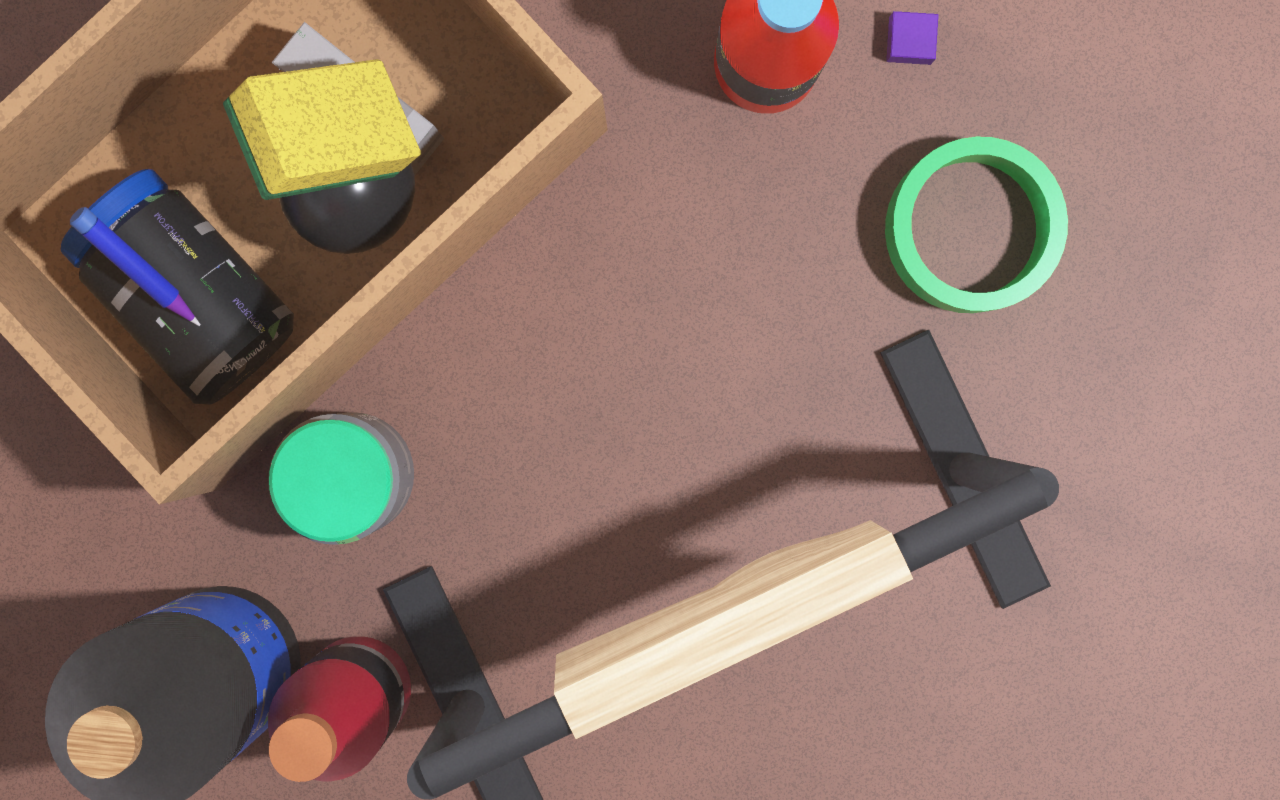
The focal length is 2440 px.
- the jar at (200, 280) distance from lens (meters): 1.31
- depth of the spot at pixel (164, 650) (meters): 1.14
- the sponge at (321, 128) camera distance (meters): 1.20
- dist the sponge at (321, 128) to the bottle at (337, 710) (meters): 0.29
- the bottle at (337, 710) range from camera (meters): 1.21
